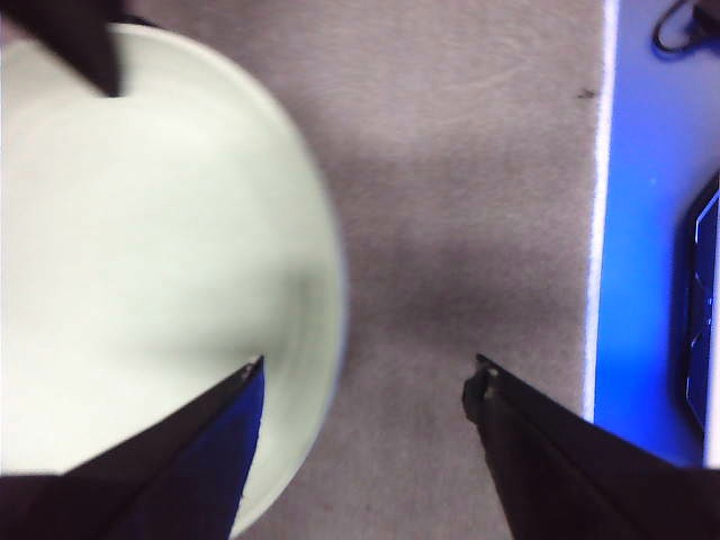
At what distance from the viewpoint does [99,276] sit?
213 mm

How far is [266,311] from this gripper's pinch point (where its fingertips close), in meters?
0.084

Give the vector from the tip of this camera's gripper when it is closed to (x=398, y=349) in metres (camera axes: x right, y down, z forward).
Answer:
(0.018, 0.020, 0.173)

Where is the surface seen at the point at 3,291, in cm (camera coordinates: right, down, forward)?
(-15.0, 0.9, 21.1)

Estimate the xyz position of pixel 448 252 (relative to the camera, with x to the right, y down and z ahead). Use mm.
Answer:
(46, -10, 292)

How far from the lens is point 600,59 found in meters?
0.257

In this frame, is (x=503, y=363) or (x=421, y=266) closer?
(x=503, y=363)

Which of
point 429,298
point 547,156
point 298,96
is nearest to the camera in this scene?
point 547,156

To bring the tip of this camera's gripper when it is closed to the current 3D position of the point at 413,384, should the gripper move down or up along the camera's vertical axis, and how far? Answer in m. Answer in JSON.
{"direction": "down", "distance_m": 0.040}

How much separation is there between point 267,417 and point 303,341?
0.032 metres

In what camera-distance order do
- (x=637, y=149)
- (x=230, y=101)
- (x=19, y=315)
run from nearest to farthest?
1. (x=230, y=101)
2. (x=19, y=315)
3. (x=637, y=149)

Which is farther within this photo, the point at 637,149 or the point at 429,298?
the point at 637,149

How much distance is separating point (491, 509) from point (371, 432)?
80mm

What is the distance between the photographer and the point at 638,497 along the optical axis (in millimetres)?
66

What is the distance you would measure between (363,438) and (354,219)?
0.448 feet

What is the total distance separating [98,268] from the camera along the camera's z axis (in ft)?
0.698

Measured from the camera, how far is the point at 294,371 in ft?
0.644

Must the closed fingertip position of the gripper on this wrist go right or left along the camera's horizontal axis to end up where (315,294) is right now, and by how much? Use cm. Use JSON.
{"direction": "left", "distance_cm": 2.0}

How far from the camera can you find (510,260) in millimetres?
275

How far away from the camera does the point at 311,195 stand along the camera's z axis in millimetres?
200

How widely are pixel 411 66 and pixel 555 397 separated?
0.204 metres

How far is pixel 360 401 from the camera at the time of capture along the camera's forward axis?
12.55 inches

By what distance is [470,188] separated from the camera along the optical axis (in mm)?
286

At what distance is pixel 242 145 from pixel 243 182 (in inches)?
0.56

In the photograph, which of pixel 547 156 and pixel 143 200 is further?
pixel 547 156

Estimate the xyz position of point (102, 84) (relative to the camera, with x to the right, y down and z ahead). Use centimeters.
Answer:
(-9.6, -6.7, 18.6)

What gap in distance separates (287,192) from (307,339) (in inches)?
2.28
